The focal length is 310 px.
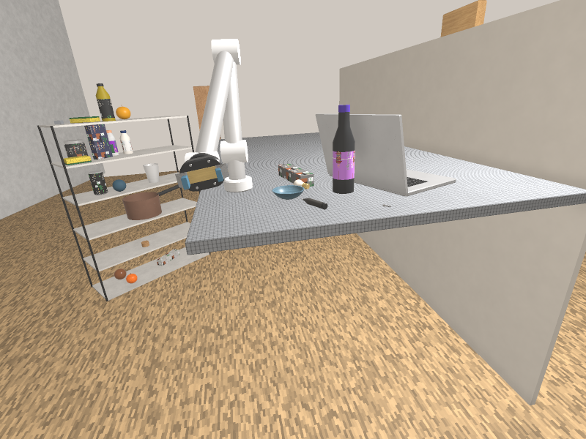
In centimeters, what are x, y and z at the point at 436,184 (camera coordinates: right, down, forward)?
(40.2, -9.9, 85.7)

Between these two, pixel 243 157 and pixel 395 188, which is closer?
pixel 395 188

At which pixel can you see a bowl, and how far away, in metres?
[288, 190], 0.872 metres

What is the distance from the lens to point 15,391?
1.18 m

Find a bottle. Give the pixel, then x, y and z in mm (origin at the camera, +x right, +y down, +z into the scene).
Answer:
(343, 154), at (135, -173, 812)

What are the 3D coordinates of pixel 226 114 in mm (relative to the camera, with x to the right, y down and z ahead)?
(-189, -300, 876)

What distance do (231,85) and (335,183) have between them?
0.40 m

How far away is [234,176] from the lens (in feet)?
3.00

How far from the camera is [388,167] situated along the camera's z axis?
80.3cm

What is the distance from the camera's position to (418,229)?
1548mm

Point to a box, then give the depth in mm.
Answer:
(295, 174), 950 mm

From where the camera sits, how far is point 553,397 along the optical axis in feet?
3.44

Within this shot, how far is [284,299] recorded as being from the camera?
1.64m

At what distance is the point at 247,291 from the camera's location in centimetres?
172.4

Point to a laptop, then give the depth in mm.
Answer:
[379,154], 810 mm

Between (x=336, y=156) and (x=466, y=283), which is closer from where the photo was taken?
(x=336, y=156)

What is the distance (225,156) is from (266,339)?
34.25 inches

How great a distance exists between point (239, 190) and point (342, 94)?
5.766ft

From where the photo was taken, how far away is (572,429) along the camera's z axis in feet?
3.11

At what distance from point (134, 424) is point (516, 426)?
4.061 feet
